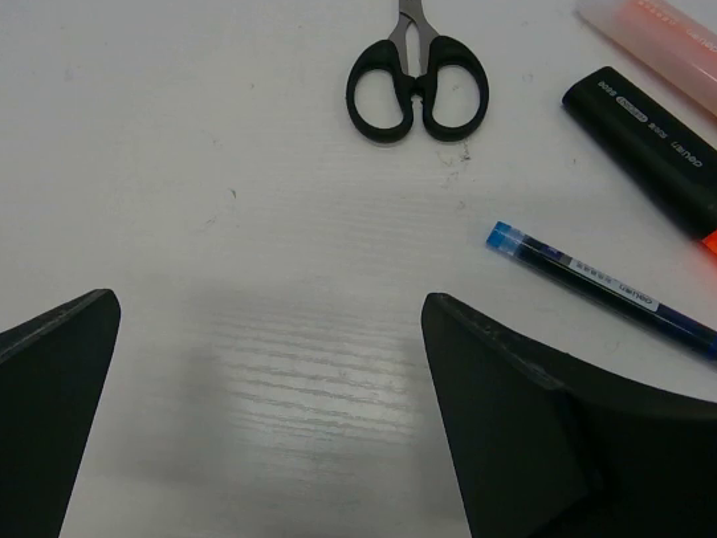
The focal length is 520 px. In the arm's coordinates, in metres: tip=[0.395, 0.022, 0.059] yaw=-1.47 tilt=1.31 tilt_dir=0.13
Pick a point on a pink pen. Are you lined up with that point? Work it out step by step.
Pink pen: pixel (679, 47)
Going straight down, the gripper lands at: (289, 341)
Gap right in the picture ~ 0.155 m
Gap up in the picture ~ 0.107 m
Picture right, in the arm's axes = (cos(yaw), sin(yaw)) = (cos(-1.47), sin(-1.47)) = (0.101, -0.995)
Picture up, in the arm's axes = (-sin(yaw), cos(yaw)) = (0.995, 0.101)
Move = gap right * picture right + gap up * picture up = 0.155 * (0.101, -0.995) + 0.107 * (0.995, 0.101) = (0.122, -0.143) m
New position = tip + move = (0.395, 0.022) + (0.122, -0.143) = (0.517, -0.121) m
Length of the move = sqrt(0.122**2 + (-0.143)**2) = 0.188 m
Lined up (within 0.02 m)? 0.188 >= 0.02, so no
